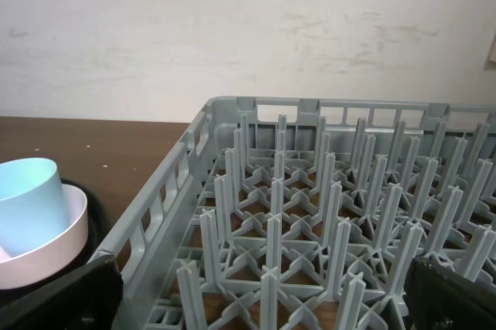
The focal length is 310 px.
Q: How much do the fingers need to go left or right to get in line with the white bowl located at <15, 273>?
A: 219 mm left
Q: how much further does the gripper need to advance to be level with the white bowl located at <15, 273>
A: Approx. 127 mm
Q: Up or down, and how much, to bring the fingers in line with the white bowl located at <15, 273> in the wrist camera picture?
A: 129 mm down
